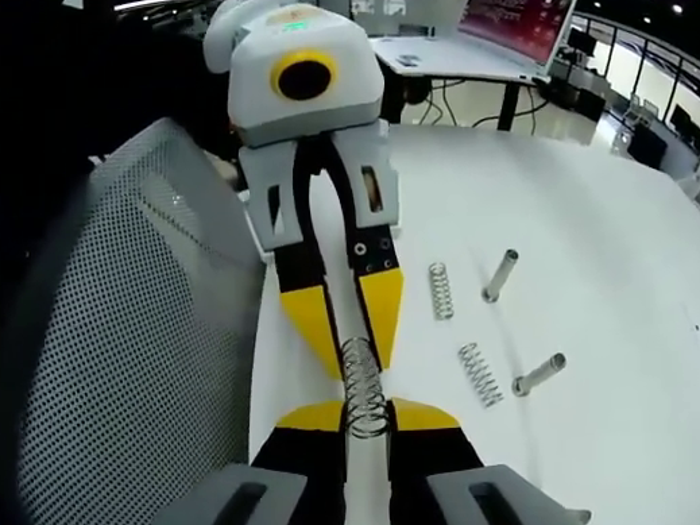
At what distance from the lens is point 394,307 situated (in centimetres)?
13.4

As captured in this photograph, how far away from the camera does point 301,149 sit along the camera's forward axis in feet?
0.477

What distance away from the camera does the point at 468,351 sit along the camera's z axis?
0.671ft

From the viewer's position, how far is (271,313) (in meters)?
0.240

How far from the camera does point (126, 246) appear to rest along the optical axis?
0.506 feet

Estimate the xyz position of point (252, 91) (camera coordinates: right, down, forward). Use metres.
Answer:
(-0.041, -0.072, 0.099)

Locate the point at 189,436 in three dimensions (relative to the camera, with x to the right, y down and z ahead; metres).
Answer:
(-0.120, 0.125, 0.156)

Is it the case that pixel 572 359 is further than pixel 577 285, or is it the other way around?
pixel 577 285

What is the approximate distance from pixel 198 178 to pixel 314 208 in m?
0.140

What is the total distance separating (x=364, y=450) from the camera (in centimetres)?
16.3

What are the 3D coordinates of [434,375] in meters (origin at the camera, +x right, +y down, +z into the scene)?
(0.063, 0.084, 0.195)

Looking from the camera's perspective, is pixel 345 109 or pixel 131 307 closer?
pixel 345 109

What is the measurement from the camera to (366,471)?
153mm

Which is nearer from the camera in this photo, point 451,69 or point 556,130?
point 451,69

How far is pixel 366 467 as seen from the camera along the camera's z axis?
155 millimetres

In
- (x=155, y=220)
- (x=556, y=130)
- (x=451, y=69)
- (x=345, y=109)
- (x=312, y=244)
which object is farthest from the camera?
(x=556, y=130)

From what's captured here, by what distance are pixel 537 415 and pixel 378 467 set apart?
128mm

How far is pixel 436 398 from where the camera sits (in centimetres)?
18.3

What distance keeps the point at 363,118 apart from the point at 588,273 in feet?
0.996

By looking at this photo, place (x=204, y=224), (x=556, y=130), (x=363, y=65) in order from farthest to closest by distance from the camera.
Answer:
(x=556, y=130) > (x=204, y=224) > (x=363, y=65)

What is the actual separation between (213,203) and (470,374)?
0.269m

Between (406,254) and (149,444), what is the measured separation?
0.272 meters

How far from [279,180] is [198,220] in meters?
0.133
